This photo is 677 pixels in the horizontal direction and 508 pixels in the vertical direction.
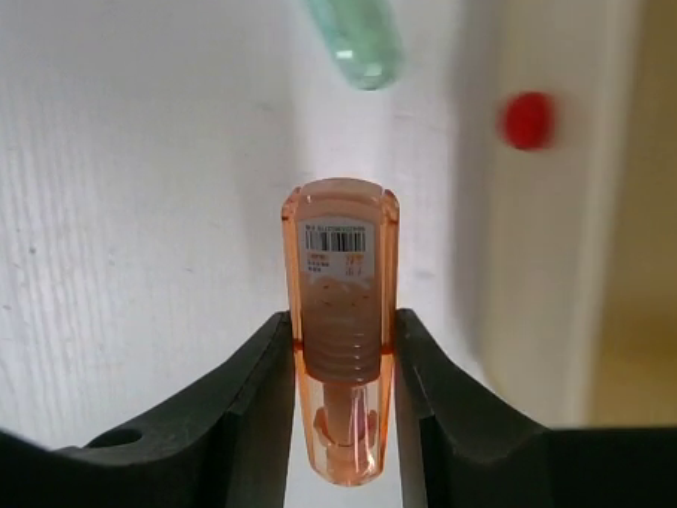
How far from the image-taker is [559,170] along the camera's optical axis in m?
0.182

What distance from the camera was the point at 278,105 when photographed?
21.0 centimetres

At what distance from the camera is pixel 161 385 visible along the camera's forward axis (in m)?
0.243

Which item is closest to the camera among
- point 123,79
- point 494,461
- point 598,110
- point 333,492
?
point 494,461

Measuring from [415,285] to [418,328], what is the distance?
0.111 metres

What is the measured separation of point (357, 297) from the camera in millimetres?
127

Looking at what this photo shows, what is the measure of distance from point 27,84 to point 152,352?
0.353ft

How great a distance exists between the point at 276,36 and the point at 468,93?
0.235ft

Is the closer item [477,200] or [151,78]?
[151,78]

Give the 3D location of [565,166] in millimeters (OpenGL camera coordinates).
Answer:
(70, 27, -178)

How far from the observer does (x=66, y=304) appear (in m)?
0.228

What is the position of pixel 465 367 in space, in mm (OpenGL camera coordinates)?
(55, -49, -252)

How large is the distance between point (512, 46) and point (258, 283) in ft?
0.424

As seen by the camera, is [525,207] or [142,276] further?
[142,276]

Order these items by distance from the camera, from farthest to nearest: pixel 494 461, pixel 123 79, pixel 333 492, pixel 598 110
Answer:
pixel 333 492 > pixel 123 79 > pixel 598 110 > pixel 494 461

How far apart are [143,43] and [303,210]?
4.59 inches

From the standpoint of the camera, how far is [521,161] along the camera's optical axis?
8.09 inches

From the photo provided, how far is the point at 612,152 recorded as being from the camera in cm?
15.7

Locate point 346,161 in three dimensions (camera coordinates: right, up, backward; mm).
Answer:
(3, 34, -219)

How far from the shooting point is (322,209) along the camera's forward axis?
120 mm

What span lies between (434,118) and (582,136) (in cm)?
6.1

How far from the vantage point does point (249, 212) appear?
0.728 ft

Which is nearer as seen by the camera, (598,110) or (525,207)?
(598,110)
